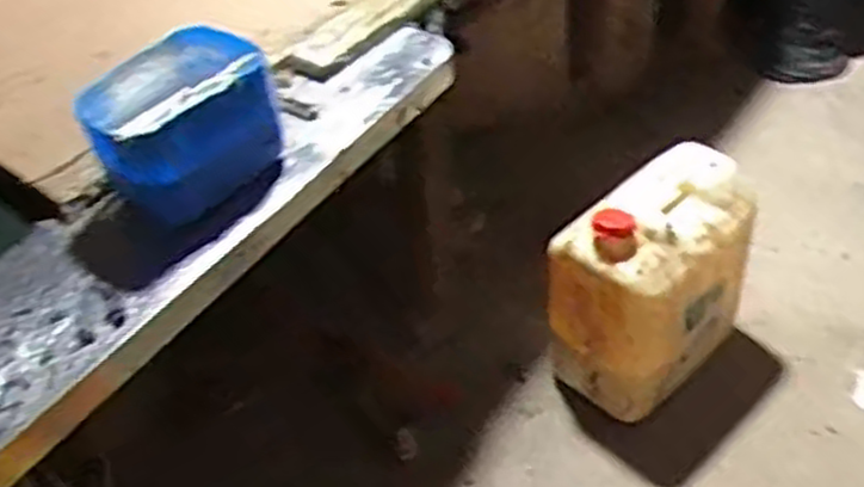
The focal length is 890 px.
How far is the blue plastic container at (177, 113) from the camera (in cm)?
97.5
